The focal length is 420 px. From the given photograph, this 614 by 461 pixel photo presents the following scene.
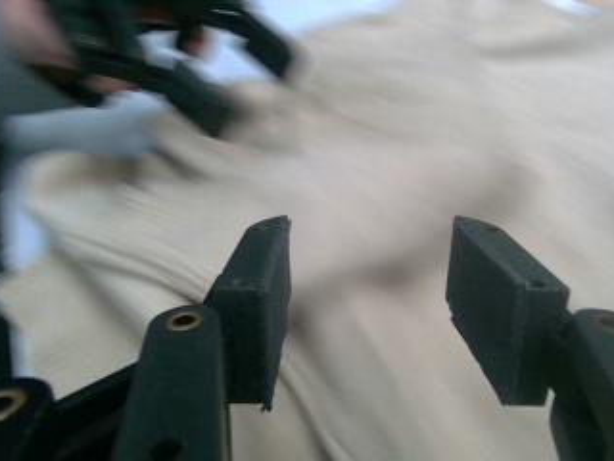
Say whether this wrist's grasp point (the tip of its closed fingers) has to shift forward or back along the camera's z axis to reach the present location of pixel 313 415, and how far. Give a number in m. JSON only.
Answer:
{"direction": "forward", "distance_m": 0.057}

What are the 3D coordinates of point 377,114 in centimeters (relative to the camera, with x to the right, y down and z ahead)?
(5.0, -8.2, 29.1)

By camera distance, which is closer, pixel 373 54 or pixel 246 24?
pixel 246 24

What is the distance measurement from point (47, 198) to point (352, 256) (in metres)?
0.195

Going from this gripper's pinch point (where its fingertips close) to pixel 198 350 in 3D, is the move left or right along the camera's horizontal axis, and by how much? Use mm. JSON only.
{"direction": "left", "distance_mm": 32}

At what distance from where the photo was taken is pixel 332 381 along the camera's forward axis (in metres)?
0.176

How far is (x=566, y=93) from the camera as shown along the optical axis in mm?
276

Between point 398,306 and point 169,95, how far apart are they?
0.473 feet

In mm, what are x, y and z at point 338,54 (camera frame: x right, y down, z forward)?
(28, -151, 357)

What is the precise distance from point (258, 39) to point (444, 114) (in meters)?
0.135

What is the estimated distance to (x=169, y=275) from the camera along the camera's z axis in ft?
0.749

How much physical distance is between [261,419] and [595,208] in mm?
195

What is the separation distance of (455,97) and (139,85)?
215 millimetres

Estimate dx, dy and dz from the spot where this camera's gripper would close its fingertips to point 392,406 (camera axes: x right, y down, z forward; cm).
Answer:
(1.8, 6.4, 5.4)

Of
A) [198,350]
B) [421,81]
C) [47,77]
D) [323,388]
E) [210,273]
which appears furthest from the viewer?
[421,81]

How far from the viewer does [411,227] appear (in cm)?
21.6

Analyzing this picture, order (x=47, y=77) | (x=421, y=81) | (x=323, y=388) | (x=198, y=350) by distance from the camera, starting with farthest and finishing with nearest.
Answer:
(x=421, y=81)
(x=47, y=77)
(x=323, y=388)
(x=198, y=350)

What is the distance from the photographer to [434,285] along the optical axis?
19.3 cm

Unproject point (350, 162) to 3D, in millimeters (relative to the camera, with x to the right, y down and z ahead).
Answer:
(28, -43, 261)

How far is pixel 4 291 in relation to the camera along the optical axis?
23.7cm

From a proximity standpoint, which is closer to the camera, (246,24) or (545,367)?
(545,367)

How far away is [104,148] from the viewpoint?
30.3 cm

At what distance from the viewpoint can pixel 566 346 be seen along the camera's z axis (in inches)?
2.57

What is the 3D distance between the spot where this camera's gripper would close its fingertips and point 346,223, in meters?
0.117

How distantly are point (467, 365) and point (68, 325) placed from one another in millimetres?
191

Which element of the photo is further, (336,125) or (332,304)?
(336,125)

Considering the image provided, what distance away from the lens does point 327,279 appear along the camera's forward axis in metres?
0.207
